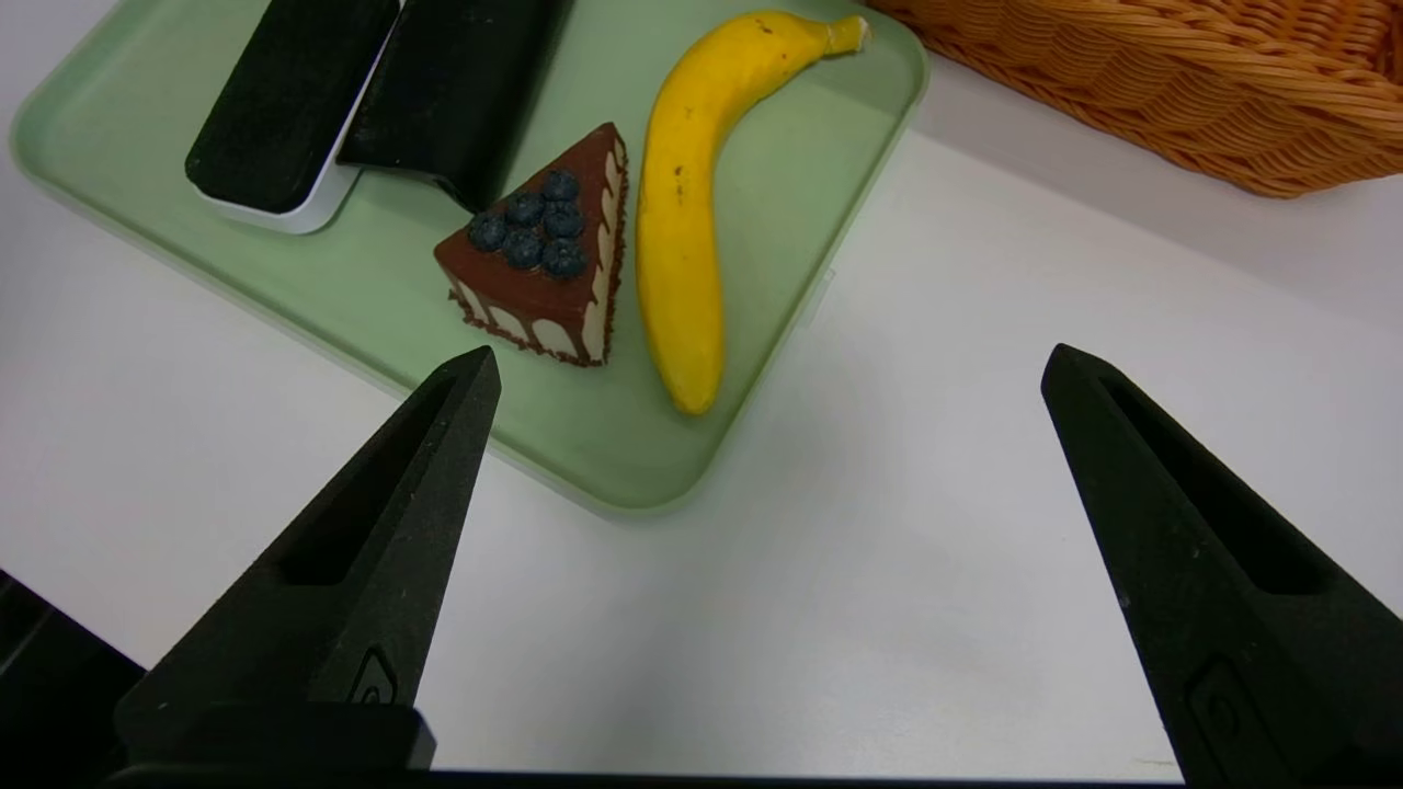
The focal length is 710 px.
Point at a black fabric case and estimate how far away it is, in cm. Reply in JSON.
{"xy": [462, 76], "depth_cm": 30.6}
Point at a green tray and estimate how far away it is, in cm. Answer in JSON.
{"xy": [384, 306], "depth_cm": 31.7}
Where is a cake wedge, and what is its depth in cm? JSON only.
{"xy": [544, 264], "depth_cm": 26.8}
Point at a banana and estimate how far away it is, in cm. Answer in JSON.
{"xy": [680, 219], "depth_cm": 28.2}
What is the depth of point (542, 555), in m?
0.286
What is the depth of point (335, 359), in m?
0.308
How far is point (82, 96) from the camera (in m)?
0.356
